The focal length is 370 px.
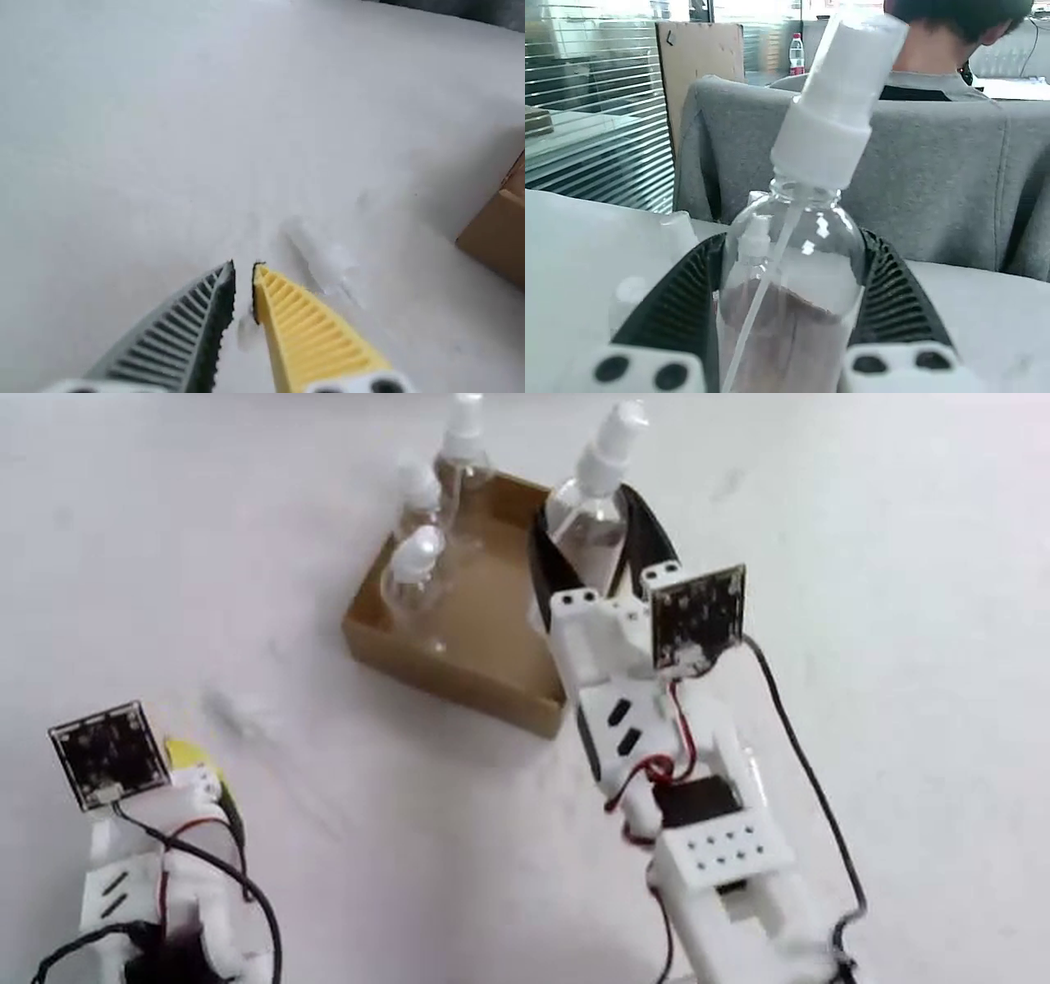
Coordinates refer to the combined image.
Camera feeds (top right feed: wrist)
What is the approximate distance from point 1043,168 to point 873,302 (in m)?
0.390

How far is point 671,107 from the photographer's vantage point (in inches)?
33.33

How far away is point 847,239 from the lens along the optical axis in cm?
11.8

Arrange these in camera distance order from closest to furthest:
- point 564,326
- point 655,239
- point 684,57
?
point 564,326 → point 655,239 → point 684,57

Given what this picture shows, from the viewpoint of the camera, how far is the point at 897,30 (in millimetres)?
93

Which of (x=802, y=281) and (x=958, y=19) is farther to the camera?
(x=958, y=19)

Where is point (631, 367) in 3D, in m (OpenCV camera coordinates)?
(-0.029, 0.034, 0.071)

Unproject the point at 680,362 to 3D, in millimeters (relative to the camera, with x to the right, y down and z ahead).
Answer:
(-20, 33, 73)

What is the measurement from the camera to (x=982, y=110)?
1.231ft

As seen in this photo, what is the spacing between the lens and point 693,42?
85.8cm

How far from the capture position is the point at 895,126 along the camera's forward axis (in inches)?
15.47

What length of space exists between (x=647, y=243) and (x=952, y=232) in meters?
0.384

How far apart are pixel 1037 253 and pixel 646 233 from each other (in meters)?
0.485

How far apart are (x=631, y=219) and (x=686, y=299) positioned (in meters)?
0.505

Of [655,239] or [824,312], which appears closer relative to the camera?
[824,312]

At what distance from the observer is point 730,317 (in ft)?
0.395

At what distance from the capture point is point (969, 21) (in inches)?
16.69

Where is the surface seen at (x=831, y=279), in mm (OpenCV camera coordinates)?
(15, 27, 115)

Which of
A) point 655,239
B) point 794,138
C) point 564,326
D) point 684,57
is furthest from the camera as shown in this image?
point 684,57

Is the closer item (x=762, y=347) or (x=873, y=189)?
(x=762, y=347)

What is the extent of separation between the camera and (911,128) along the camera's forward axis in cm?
38.9

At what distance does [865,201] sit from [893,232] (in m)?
0.050

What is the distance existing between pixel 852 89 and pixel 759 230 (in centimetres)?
4.9
